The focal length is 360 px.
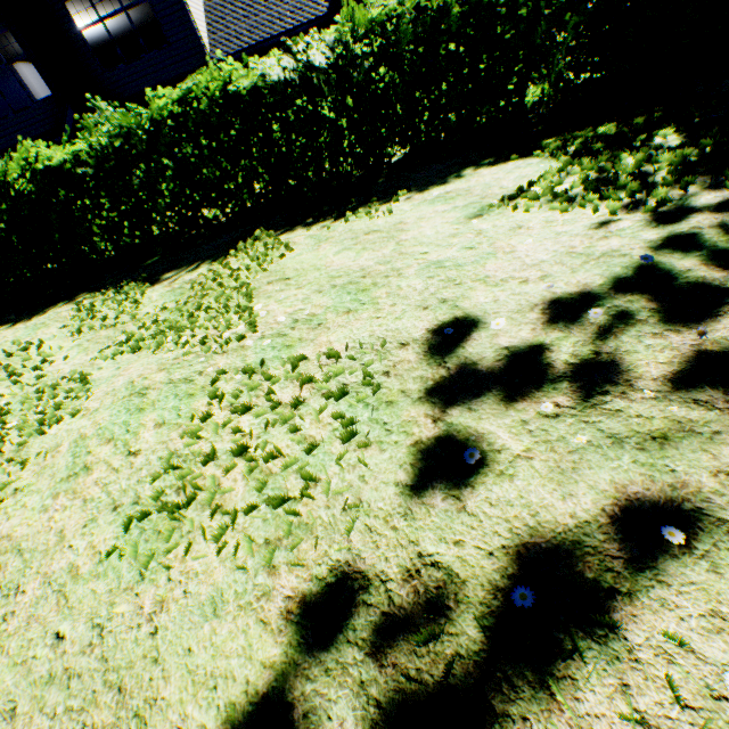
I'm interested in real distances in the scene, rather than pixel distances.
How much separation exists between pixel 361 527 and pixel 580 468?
1009 millimetres

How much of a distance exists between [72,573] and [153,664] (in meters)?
0.92

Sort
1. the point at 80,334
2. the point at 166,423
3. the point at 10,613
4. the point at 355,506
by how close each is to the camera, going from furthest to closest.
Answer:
1. the point at 80,334
2. the point at 166,423
3. the point at 10,613
4. the point at 355,506

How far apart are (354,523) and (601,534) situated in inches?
40.2

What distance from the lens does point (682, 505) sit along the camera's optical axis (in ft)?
4.36

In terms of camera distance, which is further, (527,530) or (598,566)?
(527,530)

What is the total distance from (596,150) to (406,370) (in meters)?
4.08

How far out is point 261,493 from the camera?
82.3 inches

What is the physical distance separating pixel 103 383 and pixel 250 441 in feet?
8.20

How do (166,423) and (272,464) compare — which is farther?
(166,423)

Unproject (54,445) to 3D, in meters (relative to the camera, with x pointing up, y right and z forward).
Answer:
(-0.72, -2.73, 3.20)

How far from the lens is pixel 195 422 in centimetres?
277

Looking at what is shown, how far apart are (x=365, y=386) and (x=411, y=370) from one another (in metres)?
0.33

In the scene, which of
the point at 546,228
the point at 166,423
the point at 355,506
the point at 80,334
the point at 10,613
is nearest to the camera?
the point at 355,506

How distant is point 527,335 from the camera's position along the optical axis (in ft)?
7.50

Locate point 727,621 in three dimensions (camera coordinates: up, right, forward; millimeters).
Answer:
(-757, 1069, 1074)

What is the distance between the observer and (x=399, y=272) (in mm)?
3473

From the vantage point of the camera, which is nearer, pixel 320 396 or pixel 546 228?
pixel 320 396

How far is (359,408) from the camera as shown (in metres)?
2.33

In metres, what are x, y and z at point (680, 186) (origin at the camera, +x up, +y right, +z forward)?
(1.49, 2.65, 3.06)

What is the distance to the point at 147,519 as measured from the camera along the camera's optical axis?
221 cm

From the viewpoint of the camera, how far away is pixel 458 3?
569 centimetres

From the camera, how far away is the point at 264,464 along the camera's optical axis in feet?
7.38
